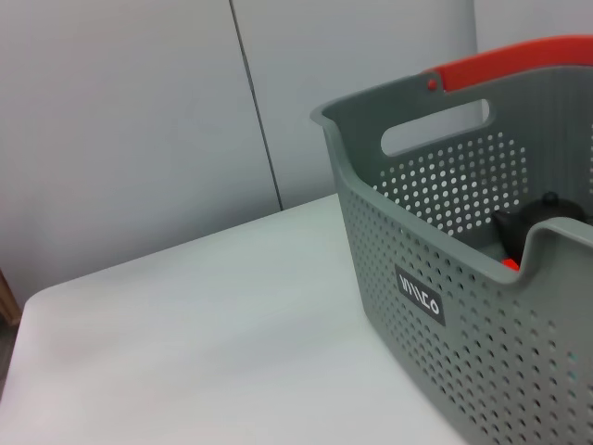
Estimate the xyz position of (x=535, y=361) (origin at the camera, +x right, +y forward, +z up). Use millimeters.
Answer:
(106, 258, -61)

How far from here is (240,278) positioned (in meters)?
0.628

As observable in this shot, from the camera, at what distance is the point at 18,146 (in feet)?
2.323

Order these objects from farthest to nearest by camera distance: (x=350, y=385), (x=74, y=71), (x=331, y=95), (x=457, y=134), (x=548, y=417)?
(x=331, y=95) → (x=74, y=71) → (x=457, y=134) → (x=350, y=385) → (x=548, y=417)

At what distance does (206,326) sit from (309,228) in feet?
0.686

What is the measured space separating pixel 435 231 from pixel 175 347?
0.325 meters

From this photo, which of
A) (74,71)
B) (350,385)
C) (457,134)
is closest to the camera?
(350,385)

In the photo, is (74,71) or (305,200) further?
(305,200)

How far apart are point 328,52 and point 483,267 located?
58.1cm

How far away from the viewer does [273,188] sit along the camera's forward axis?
0.831 m

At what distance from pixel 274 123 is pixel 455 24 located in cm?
29.4

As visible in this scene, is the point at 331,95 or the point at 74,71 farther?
the point at 331,95

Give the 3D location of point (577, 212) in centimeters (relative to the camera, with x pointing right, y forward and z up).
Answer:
(24.4, 50.2, 1.2)

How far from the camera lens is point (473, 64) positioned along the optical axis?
499mm

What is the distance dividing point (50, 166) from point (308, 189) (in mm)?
353

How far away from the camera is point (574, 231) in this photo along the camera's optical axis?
200 millimetres

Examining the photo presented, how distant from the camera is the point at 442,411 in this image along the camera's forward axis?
0.374m

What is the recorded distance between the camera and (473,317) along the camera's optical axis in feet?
0.957

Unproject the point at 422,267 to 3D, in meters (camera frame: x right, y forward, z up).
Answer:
(0.070, 0.324, -0.024)

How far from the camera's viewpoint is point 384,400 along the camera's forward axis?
16.20 inches

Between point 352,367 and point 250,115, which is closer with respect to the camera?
point 352,367

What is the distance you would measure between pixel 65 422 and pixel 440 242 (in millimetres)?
359

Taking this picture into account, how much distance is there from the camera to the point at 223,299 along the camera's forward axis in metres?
0.593
